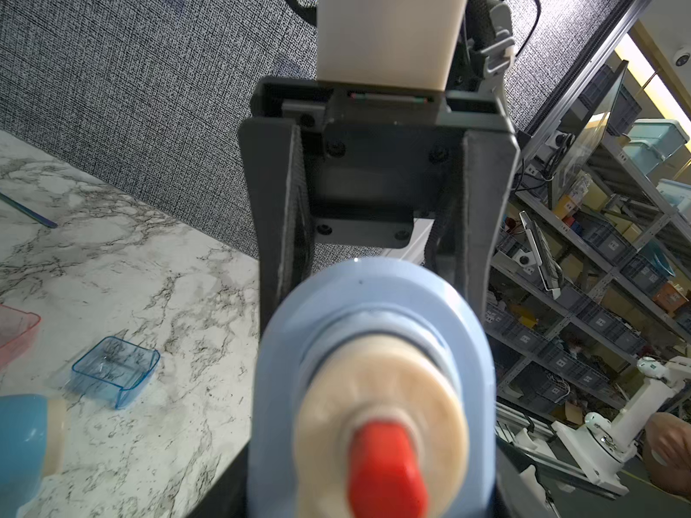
the spot at column 537, row 470 or the spot at column 120, row 242 nearer to camera
Answer: spot at column 537, row 470
Tell me how far it is between the spot at column 136, row 219 and the spot at column 267, row 187. Give it in cm. Just the number.
Answer: 54.9
How far does the spot at column 527, row 22 lie from the point of view of this shot? Give it in cm. Just the number.
Answer: 55.1
Which is the closer of the two, the spot at column 72, row 390 or the spot at column 136, row 219?
Answer: spot at column 72, row 390
